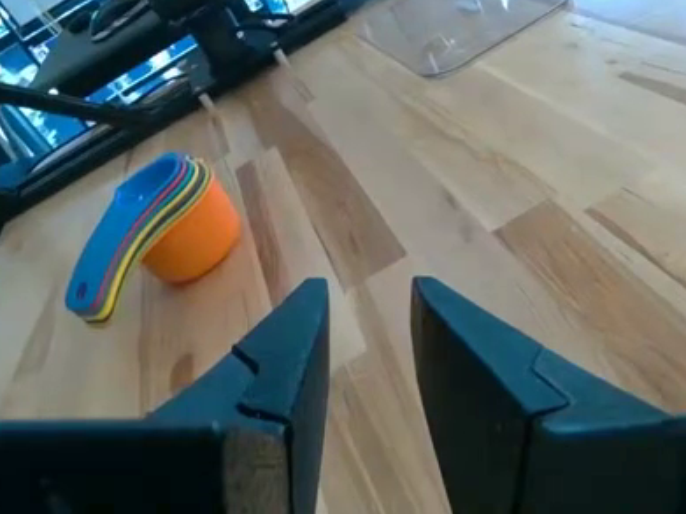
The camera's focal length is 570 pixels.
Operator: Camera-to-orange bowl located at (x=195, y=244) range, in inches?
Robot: 15.7 in, roughly.
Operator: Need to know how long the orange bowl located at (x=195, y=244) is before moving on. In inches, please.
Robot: Looks like 2.9 in.
